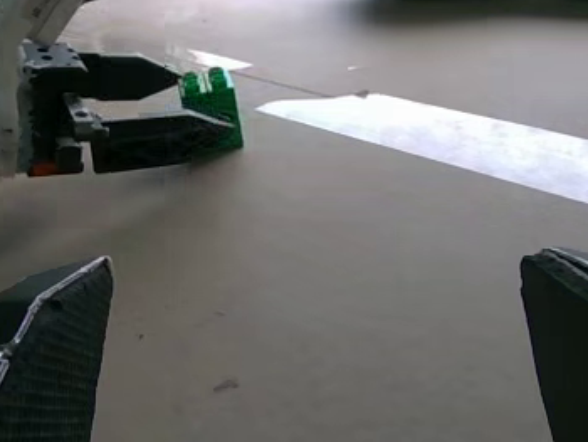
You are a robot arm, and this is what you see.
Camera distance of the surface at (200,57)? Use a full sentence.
The camera sees the surface at (200,57) at a depth of 55.1 centimetres.
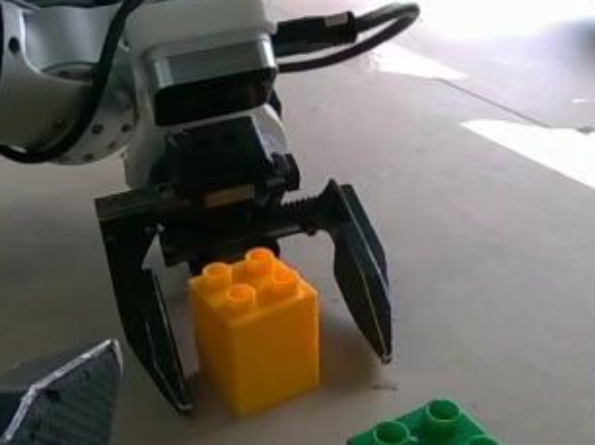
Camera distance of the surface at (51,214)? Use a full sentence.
The camera sees the surface at (51,214) at a depth of 37.8 centimetres.
